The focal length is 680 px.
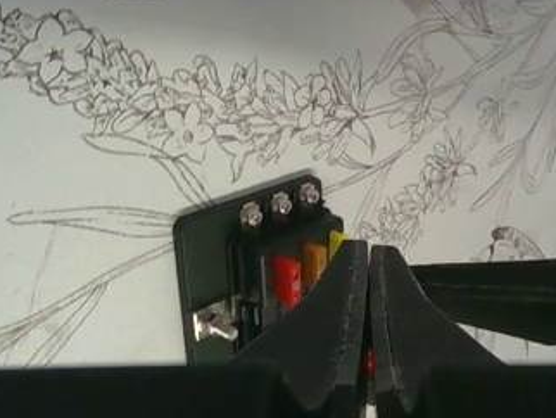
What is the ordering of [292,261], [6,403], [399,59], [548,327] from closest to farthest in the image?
[6,403] < [548,327] < [292,261] < [399,59]

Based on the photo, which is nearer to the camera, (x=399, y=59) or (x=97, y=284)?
(x=97, y=284)

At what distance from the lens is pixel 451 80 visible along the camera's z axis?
34.5 centimetres

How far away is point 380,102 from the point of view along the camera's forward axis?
0.311 meters

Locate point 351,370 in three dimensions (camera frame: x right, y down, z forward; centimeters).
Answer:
(0.9, 1.9, 8.1)

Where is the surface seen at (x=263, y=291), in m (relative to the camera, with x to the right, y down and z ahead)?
(-0.005, 0.031, 0.263)

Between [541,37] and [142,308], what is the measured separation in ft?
0.959

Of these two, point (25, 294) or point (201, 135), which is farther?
point (201, 135)

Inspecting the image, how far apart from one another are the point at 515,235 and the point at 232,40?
0.883ft

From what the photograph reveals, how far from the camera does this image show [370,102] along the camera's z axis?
0.306 m

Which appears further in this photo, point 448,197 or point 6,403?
point 448,197

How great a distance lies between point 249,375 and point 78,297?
0.208 m

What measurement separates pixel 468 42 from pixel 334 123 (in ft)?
0.347

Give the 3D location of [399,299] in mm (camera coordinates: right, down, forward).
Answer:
(19, 14, 105)

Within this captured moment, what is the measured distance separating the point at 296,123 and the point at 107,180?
8.3 cm

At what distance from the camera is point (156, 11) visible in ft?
0.740

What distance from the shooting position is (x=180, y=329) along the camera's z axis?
0.267 m

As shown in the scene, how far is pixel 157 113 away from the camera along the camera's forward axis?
0.236 m

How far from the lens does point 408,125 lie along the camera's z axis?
1.081ft

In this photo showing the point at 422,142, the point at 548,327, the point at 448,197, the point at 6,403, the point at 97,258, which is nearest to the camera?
the point at 6,403

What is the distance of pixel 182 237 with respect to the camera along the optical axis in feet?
0.830

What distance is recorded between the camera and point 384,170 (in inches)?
12.81

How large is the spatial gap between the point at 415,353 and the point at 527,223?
392 millimetres
